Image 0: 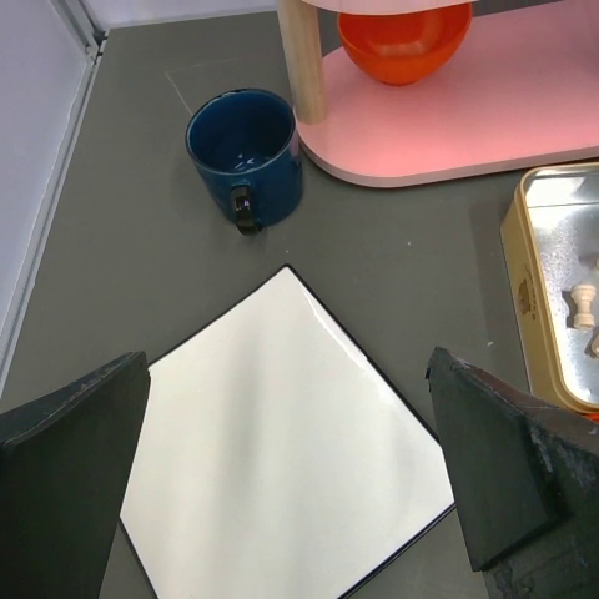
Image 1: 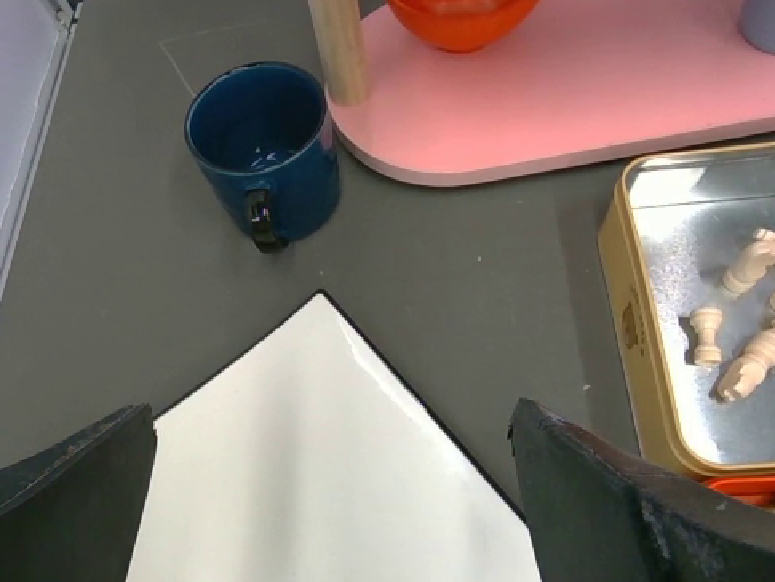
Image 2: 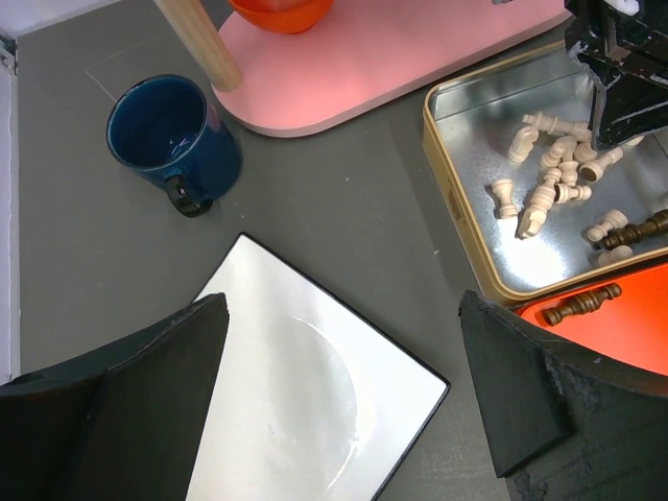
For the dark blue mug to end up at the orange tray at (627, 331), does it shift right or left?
Right

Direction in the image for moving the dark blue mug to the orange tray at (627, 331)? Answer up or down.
Down

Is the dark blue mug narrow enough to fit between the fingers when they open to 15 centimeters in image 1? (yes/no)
Yes

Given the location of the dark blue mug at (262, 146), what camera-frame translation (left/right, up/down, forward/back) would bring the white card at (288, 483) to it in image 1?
Left by 2.3 centimeters; up by 21.9 centimeters; forward by 8.4 centimeters

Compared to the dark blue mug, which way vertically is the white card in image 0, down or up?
Down

